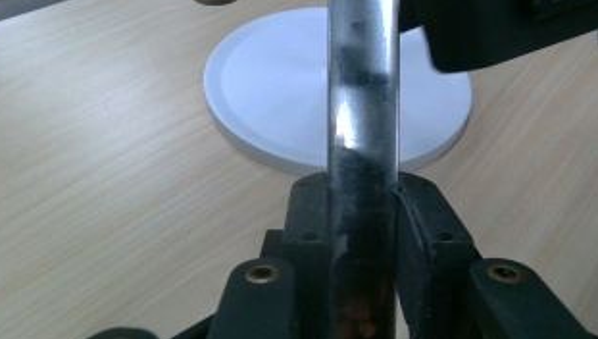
> depth from camera for point (x=49, y=312)
I need it in meters. A rough figure will do. Format: JSON
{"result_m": 0.21}
> Check whether the distance from the camera to point (x=106, y=52) is below 0.8m. Format: JSON
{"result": true}
> What's the camera's distance to point (x=562, y=62)? I need it in meters. A rough figure will do. Format: JSON
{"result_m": 0.36}
